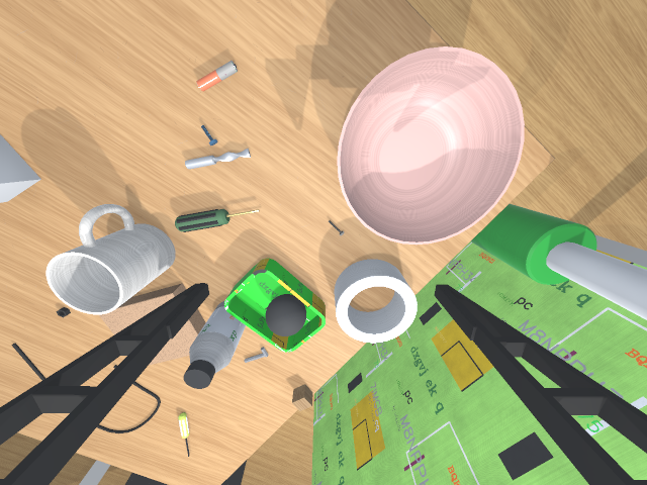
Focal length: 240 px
Judging from the image, how far is the screwdriver @ (205, 219) from the bowl @ (431, 146)? In inches, please. Answer in a sentence. Taking depth into account, the screwdriver @ (205, 219) and the bowl @ (431, 146) are 11.3 in apart.
Estimate the camera's range to the bolt @ (209, 136). In inches, please. Answer in a sentence. From the viewpoint of this photo, the bolt @ (209, 136) is 10.8 in away.
How far does the camera sit from the bottle @ (213, 348)? In inches, please. Answer in a sentence. The range from the camera to the bottle @ (213, 348) is 11.2 in.
I need to know which of the tray @ (263, 292) and the point at (563, 60) is farther from the camera. Answer in a sentence. Given the tray @ (263, 292) and the point at (563, 60), the farther one from the lens is the point at (563, 60).
Estimate the distance from the camera to the point at (44, 111). In inches, please. Answer in a sentence. Measured from the camera, the point at (44, 111) is 10.6 in away.
Give me the range from the camera to the screwdriver @ (205, 219). In inches, please. Answer in a sentence. The camera depth at the screwdriver @ (205, 219) is 11.6 in.
What's the depth to the bowl @ (431, 146)? In inches, please. Answer in a sentence. The bowl @ (431, 146) lies at roughly 11.1 in from the camera.
Roughly how far is the tray @ (263, 292) from the bottle @ (213, 348) in the actual scene? In inches, please. Answer in a sentence. The Euclidean distance from the tray @ (263, 292) to the bottle @ (213, 348) measures 3.8 in.
